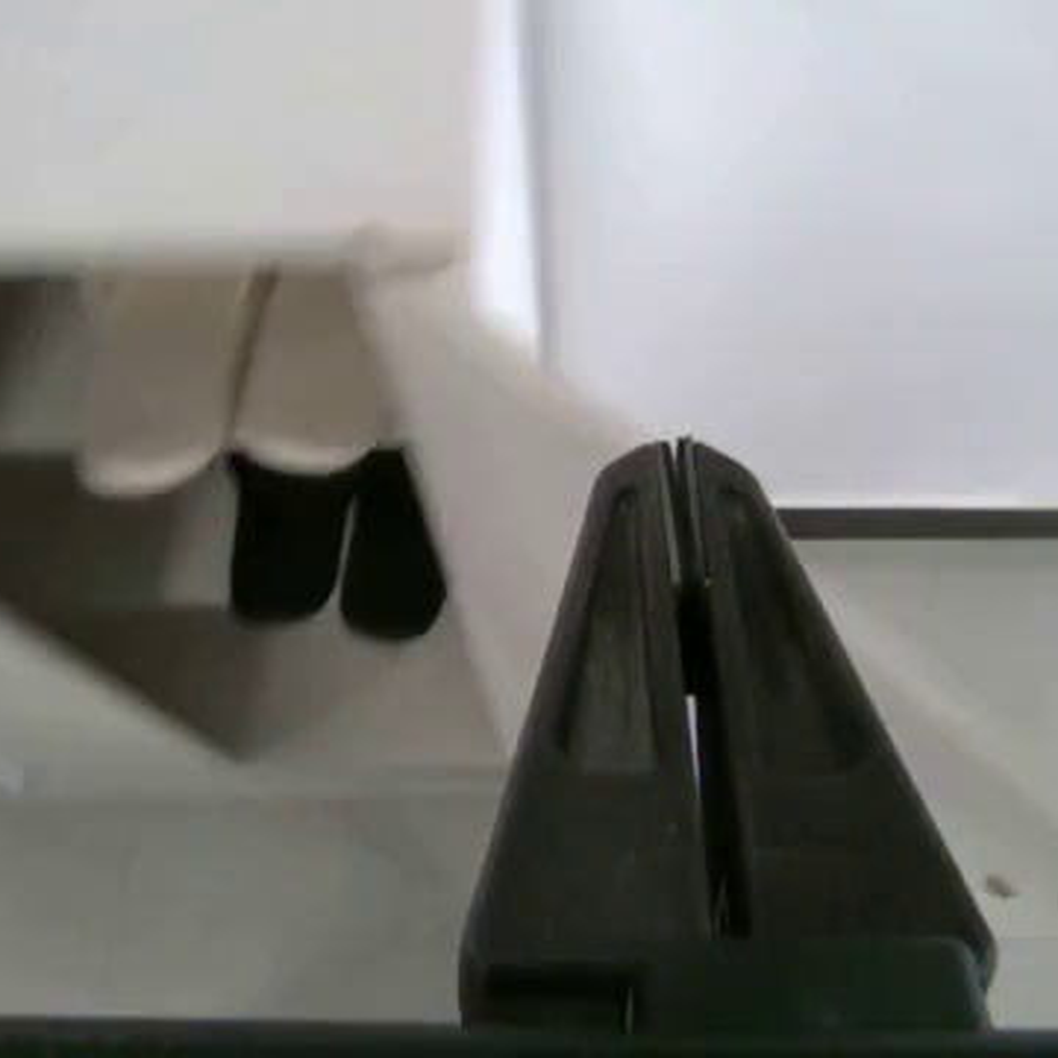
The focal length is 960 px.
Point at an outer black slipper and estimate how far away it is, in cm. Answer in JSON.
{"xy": [295, 504], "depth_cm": 69.0}
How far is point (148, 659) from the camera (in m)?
0.879
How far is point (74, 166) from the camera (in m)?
0.269
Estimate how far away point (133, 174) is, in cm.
26.6
